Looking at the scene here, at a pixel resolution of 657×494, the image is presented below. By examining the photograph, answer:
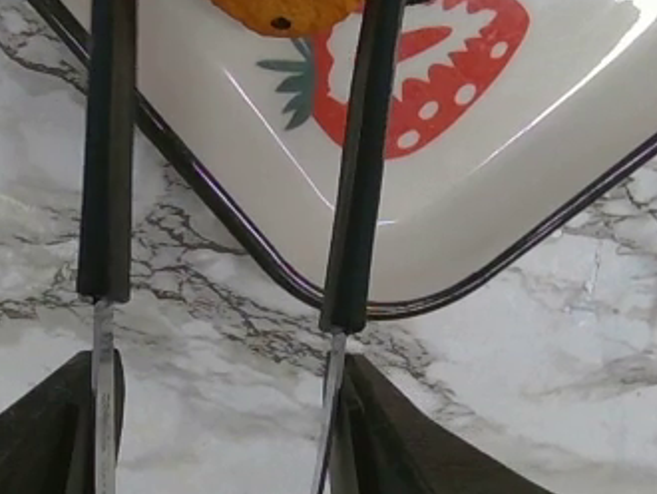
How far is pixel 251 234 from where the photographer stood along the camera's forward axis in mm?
195

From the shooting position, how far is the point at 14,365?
0.703 feet

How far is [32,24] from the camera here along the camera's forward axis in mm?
183

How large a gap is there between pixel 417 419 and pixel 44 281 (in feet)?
0.443

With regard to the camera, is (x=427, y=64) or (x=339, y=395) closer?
(x=339, y=395)

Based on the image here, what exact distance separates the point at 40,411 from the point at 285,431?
14.7 centimetres

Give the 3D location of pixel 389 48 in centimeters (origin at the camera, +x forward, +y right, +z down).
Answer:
(12.6, 0.9, -3.1)

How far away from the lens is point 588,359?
26.2cm

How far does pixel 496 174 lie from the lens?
223 millimetres

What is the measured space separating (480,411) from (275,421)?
0.069m

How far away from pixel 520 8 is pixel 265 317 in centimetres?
10.8

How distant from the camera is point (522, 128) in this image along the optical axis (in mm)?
220

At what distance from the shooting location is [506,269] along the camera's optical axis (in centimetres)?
24.1

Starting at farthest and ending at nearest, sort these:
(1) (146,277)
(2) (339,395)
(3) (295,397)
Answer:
(3) (295,397), (1) (146,277), (2) (339,395)

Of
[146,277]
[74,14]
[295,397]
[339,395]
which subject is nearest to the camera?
[339,395]

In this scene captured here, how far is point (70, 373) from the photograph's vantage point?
0.404 ft

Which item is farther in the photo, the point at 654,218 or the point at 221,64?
the point at 654,218

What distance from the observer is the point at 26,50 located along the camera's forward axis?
0.185 m

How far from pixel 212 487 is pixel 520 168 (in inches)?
5.36

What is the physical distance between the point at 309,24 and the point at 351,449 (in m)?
0.107

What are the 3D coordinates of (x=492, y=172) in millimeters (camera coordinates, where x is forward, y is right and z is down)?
(222, 45, -21)

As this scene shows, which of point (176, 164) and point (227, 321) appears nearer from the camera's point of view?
point (176, 164)

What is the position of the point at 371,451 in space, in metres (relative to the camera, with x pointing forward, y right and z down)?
(0.098, 0.005, 0.025)
